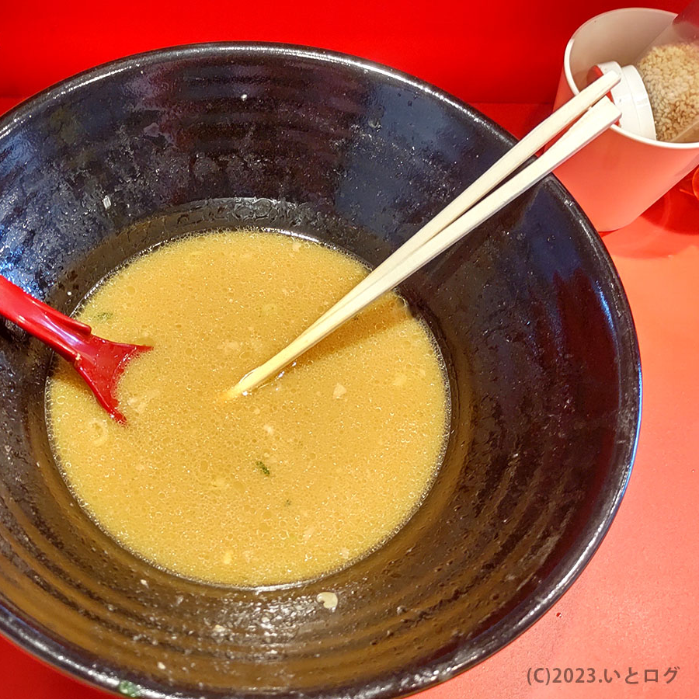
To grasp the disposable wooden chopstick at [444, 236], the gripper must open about 0.006 m.
